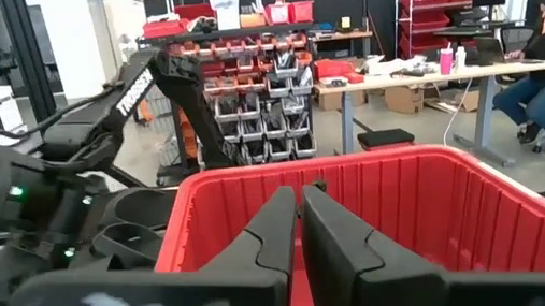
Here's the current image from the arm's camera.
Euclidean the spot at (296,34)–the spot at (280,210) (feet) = 7.5
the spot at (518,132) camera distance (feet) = 10.2
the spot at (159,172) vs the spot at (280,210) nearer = spot at (280,210)
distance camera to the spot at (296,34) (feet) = 7.3
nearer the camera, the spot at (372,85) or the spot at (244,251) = spot at (244,251)
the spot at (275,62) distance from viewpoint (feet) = 7.3
